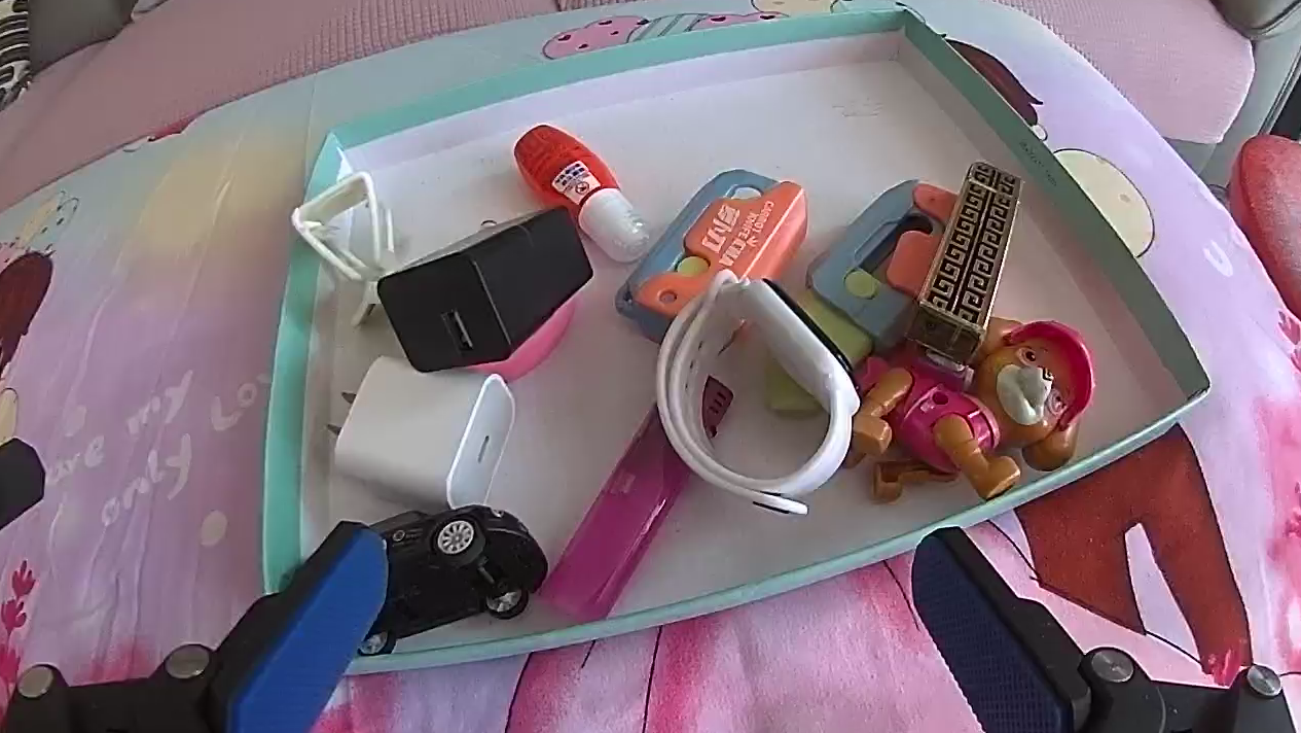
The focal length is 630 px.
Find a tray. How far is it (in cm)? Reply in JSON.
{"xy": [846, 106], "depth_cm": 26.9}
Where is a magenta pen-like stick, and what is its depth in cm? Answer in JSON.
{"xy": [646, 482], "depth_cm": 17.5}
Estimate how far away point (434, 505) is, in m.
0.17
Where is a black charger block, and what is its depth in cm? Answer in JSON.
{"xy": [464, 306], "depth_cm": 16.0}
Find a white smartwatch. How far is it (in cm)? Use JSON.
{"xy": [715, 315], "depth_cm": 17.0}
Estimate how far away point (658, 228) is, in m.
0.24
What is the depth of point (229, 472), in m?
0.20
